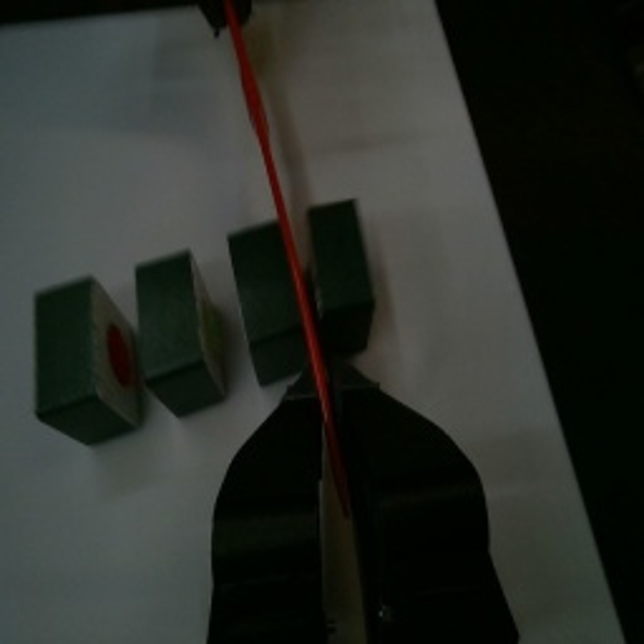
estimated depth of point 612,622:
15.3 cm
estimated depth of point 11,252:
19.6 cm
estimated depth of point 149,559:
16.0 cm
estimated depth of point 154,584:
15.7 cm
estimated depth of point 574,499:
16.9 cm
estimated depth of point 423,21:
23.8 cm
